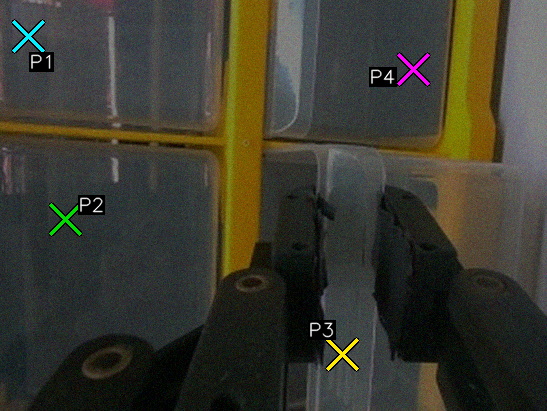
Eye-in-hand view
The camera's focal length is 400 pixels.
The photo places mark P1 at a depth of 5 in.
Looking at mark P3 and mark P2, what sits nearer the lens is mark P3.
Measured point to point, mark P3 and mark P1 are 5 in apart.
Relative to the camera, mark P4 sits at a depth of 6 in.
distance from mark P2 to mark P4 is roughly 5 in
